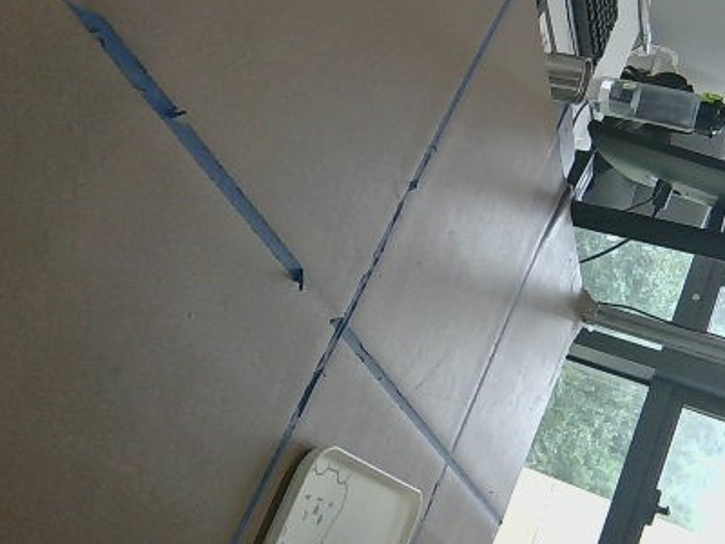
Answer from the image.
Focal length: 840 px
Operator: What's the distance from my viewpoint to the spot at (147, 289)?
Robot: Around 17.7 inches
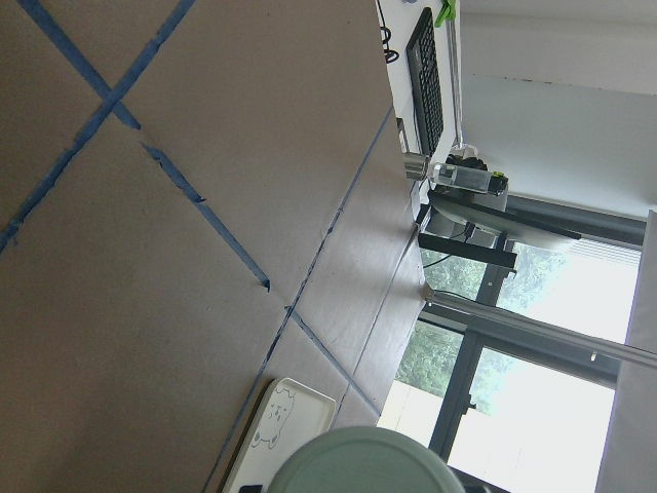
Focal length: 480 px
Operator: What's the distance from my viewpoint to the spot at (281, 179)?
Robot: Around 21.8 inches
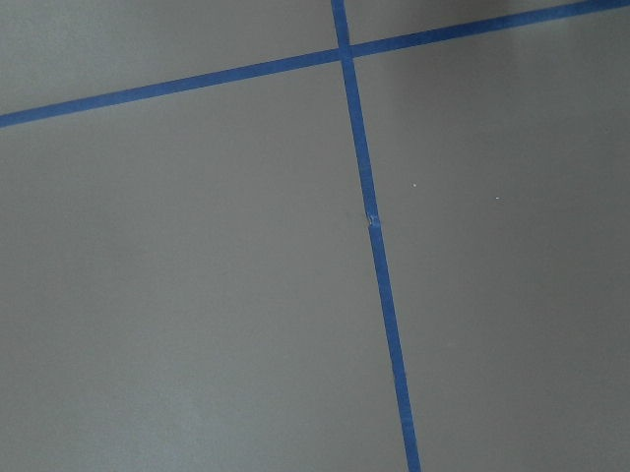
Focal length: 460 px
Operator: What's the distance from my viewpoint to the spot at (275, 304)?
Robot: Around 15.0 inches
